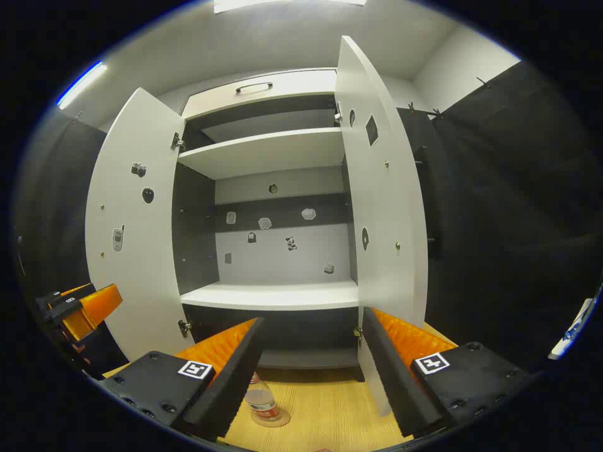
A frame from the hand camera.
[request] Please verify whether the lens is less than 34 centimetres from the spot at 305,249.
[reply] no
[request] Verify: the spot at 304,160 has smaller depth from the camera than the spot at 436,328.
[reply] yes
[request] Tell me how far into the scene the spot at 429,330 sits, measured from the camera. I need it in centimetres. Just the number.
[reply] 69
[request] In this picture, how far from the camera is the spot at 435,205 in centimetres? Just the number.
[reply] 88
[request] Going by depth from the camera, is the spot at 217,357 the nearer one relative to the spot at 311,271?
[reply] yes
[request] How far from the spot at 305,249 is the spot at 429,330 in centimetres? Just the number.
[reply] 76
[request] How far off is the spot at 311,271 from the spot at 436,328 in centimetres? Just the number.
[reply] 86
